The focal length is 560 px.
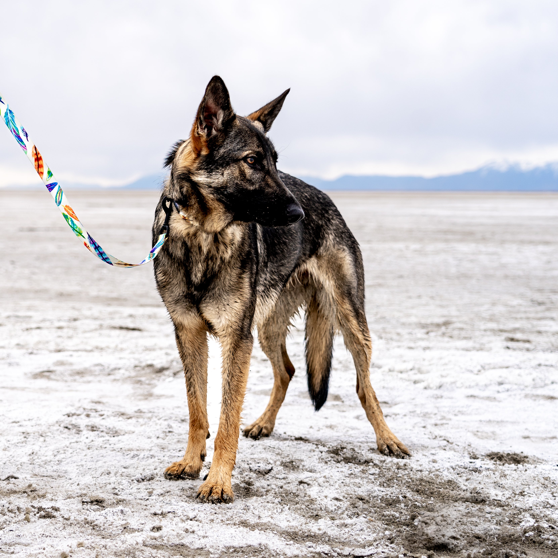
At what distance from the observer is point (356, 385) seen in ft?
14.7

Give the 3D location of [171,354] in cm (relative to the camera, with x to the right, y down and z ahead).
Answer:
(-117, 82, 615)

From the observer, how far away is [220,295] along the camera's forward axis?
3.46 m

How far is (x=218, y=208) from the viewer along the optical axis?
11.5 feet

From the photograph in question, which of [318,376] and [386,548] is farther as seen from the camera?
[318,376]

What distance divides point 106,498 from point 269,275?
5.92 ft

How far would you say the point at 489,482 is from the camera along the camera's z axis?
352cm

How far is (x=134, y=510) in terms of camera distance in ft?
10.1

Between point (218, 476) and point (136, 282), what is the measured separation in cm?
816

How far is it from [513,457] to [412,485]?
82 cm

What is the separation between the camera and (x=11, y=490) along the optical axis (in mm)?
3230

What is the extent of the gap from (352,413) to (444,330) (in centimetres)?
300

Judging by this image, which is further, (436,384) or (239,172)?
(436,384)

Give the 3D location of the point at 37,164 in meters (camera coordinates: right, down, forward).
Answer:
(-1.42, -0.68, 3.30)

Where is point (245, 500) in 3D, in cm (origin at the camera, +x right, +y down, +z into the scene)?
(-19, 129, 326)

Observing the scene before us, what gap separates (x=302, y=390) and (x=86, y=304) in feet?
15.5

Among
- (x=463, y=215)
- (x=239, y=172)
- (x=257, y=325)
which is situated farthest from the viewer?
(x=463, y=215)

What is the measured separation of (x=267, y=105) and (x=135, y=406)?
2624mm

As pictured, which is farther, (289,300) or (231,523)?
(289,300)

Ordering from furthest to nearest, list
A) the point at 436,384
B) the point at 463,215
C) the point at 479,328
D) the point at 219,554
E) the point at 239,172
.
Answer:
the point at 463,215
the point at 479,328
the point at 436,384
the point at 239,172
the point at 219,554

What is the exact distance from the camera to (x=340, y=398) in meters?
5.11

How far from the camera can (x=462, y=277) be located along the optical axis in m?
11.8

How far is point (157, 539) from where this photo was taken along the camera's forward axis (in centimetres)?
279
